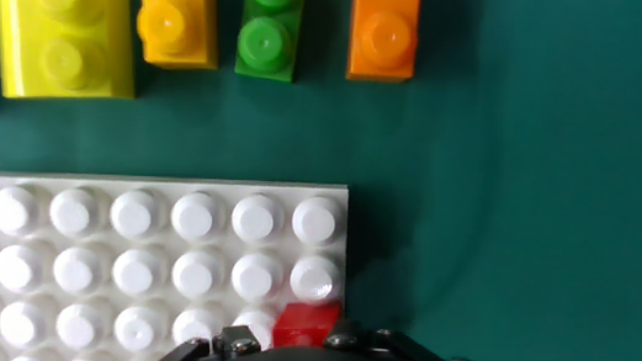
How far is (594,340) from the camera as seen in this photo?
269mm

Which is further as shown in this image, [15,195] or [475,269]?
[475,269]

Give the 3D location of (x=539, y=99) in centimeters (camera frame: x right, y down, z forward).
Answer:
(9.7, -3.6, 25.3)

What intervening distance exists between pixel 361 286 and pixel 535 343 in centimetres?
8.7

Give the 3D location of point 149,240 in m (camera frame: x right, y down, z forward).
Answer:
(-0.073, 0.026, 0.235)

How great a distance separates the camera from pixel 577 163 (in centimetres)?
25.7

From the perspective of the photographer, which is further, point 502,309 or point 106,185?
point 502,309

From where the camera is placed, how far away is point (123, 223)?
22.9 cm

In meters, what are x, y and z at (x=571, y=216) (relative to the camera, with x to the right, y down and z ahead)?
(0.114, 0.016, 0.260)

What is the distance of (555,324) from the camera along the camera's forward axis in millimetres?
268

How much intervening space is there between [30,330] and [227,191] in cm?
10.4

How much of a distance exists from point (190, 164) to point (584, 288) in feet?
0.63

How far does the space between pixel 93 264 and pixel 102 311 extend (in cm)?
2.1

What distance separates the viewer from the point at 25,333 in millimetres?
234

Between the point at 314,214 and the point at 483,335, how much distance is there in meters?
0.11

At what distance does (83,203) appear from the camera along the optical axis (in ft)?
0.75

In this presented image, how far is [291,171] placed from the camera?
25.8 cm

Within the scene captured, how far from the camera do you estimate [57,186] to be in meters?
0.23

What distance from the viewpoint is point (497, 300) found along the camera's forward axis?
0.875 feet

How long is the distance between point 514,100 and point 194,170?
0.488 feet

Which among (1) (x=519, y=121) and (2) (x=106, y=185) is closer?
(2) (x=106, y=185)
